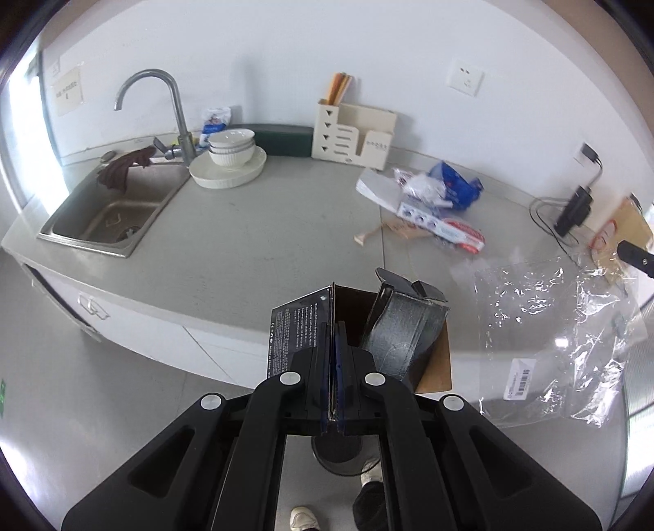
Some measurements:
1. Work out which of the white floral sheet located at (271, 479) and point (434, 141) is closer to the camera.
not in the image
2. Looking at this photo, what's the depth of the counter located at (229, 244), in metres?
0.424
